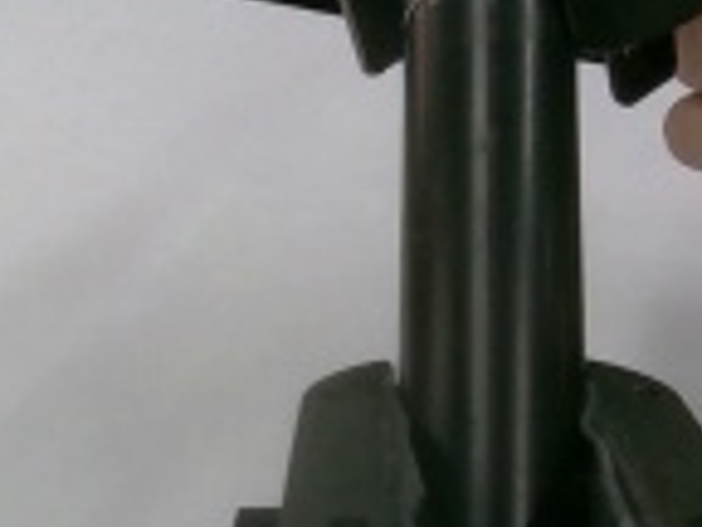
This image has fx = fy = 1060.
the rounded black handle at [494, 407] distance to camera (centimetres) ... 9.2
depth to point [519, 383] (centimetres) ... 9.3
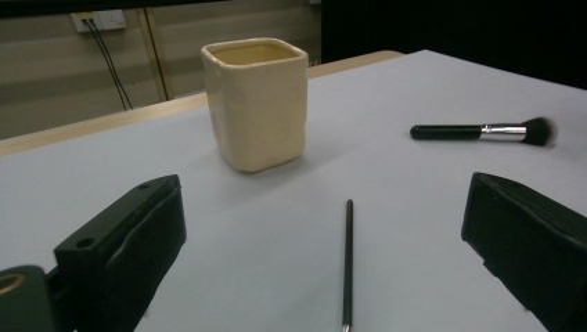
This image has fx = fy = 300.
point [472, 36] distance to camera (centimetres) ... 105.4
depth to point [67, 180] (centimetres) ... 29.1
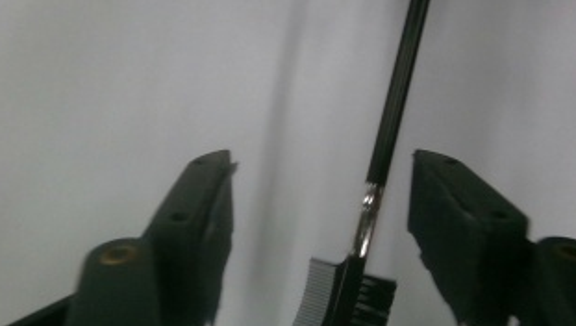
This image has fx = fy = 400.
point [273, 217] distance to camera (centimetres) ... 16.1
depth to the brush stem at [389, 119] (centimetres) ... 11.4
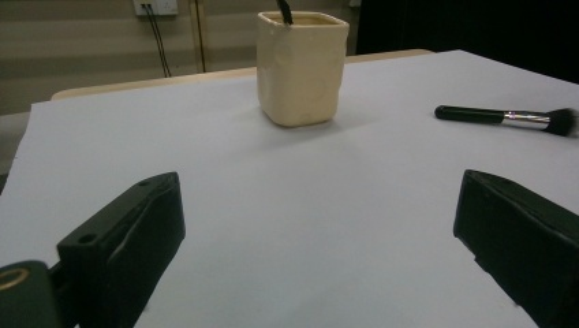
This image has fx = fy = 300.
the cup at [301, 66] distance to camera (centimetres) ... 29.3
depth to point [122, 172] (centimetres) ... 26.0
